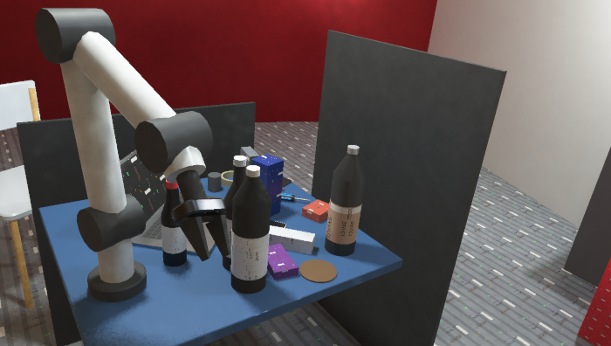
Q: What distance is the coaster at (318, 271) from the camera at?
A: 1.20 m.
Q: Which has the larger depth value, the bottle at (250, 234) or the box at (291, 239)?
A: The box.
Q: how far is the bottle at (250, 234) from the cylinder at (214, 182) in real life
A: 0.57 m.
Q: Please identify which of the cylinder at (214, 182) and the spot at (177, 233) is nearest the camera.
A: The spot at (177, 233).
Q: What distance is the spot at (252, 293) from the camera at?
A: 1.09 m.
Q: Figure out whether the spot at (147, 237) or the spot at (368, 207) is nearer the camera.
A: The spot at (147, 237).
Q: Give me the difference in range between the spot at (210, 250) and the spot at (142, 275), the first being farther.
A: 0.16 m.
Q: distance from camera to the spot at (117, 117)?
A: 1.56 m.
